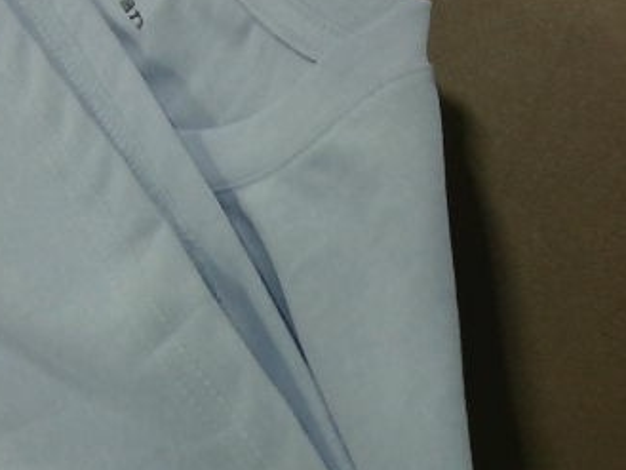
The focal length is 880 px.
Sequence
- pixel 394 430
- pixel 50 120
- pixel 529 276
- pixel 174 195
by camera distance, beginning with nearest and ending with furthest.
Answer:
pixel 394 430, pixel 529 276, pixel 174 195, pixel 50 120

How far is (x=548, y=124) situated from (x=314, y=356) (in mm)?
82

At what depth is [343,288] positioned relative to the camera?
0.678 feet

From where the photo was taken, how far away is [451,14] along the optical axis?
0.233 m

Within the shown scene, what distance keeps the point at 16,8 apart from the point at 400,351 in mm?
172

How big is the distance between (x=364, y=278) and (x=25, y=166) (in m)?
0.118

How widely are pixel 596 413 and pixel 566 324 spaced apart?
0.022 meters

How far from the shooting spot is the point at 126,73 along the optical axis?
261mm

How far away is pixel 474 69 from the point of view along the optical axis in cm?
22.7

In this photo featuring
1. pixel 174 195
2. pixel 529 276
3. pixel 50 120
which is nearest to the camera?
pixel 529 276

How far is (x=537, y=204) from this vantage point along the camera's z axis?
8.43 inches

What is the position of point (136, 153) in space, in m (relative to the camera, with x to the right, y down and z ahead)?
(-0.049, -0.023, 0.253)

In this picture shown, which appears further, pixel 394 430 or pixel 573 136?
pixel 573 136

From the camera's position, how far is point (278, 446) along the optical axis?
0.688ft

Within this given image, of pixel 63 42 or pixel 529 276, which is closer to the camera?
pixel 529 276

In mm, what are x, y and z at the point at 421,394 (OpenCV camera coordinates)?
(23, 34, 182)

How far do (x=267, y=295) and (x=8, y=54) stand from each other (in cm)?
12.0

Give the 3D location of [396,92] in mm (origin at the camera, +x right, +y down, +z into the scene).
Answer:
(21, -35, 216)

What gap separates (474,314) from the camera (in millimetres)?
216

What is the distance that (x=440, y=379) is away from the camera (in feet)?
0.588

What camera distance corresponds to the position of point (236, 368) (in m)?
0.221

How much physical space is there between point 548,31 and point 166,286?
11.9 cm

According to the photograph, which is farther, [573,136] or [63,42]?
[63,42]
